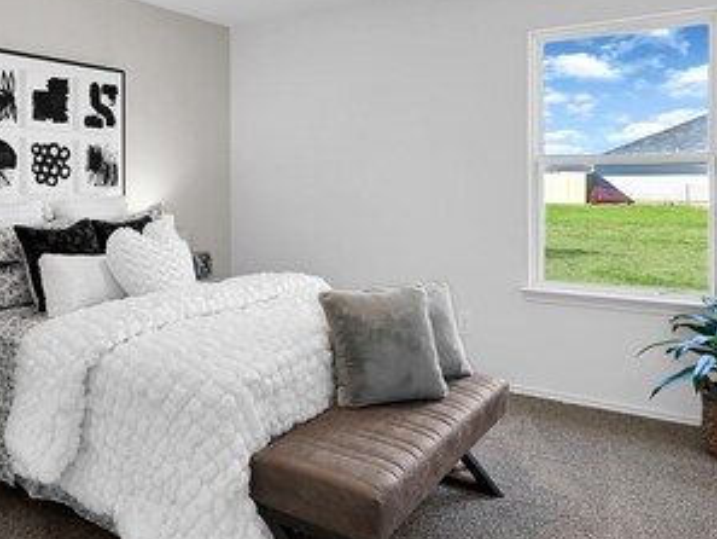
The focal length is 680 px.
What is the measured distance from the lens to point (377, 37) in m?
4.60

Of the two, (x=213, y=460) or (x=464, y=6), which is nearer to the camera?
(x=213, y=460)

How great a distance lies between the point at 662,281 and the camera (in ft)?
13.9

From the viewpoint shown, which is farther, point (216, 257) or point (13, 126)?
point (216, 257)

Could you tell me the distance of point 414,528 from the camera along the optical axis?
2.70 m

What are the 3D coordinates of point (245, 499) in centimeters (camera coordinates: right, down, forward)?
(-34, 66, 200)

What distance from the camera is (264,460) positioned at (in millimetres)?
2022

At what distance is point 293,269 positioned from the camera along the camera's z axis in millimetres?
5083

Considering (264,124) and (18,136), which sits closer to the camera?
(18,136)

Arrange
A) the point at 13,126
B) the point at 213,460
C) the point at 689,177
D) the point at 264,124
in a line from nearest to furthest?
the point at 213,460, the point at 13,126, the point at 689,177, the point at 264,124

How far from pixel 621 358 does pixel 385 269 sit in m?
1.44

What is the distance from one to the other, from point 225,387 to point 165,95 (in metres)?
3.07

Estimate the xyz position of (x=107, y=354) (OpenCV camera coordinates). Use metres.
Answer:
(-0.88, 0.30, 2.29)

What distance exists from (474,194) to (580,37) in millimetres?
1080

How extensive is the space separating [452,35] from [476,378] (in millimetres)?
2383

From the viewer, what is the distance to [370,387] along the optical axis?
2.51 meters

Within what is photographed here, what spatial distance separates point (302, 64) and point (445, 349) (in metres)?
2.77

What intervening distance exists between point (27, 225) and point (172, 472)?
1.79 meters

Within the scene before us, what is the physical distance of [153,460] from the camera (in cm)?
212

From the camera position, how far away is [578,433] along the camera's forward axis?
3.83 meters

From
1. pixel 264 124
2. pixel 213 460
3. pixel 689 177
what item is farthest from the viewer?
pixel 264 124

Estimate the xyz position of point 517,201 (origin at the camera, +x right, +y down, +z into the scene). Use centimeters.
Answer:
(91, -42, 436)

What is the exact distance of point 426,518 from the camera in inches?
110
